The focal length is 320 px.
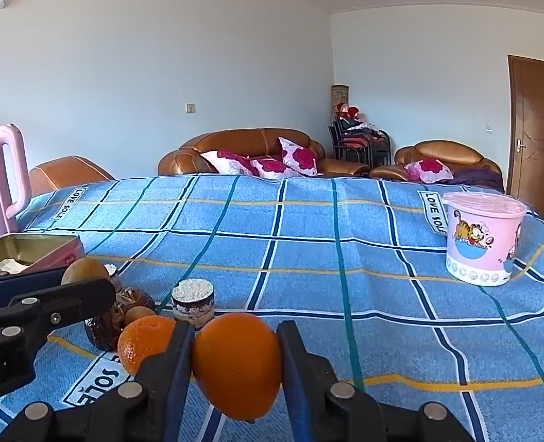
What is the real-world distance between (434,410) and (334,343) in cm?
14.3

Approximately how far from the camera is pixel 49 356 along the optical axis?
172mm

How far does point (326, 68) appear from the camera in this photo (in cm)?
422.2

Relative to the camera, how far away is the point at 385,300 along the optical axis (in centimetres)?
25.9

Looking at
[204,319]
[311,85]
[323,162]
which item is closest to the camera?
[204,319]

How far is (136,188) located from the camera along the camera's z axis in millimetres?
519

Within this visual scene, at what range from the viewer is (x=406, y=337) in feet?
0.69

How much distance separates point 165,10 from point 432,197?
300.8cm

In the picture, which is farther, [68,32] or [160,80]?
[160,80]

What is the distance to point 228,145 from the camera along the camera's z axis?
2890mm

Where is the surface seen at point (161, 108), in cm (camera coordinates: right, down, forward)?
(-96.4, -102.9, 260.3)

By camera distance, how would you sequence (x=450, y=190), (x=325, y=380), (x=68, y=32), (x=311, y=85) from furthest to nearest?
(x=311, y=85)
(x=68, y=32)
(x=450, y=190)
(x=325, y=380)

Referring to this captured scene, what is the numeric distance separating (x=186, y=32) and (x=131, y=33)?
1.907 feet

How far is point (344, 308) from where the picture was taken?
0.817ft

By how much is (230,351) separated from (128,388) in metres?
0.04

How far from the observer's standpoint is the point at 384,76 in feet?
12.81

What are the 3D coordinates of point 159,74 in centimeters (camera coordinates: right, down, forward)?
(-96.8, -134.6, 250.6)

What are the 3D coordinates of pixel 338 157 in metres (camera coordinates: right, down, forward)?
(0.897, -0.856, 4.141)

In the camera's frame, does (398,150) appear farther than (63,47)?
Yes

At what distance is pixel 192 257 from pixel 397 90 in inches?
170.56

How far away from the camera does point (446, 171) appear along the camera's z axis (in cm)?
300.4

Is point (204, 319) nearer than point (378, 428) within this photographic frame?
No

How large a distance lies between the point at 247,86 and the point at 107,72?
1.57 metres
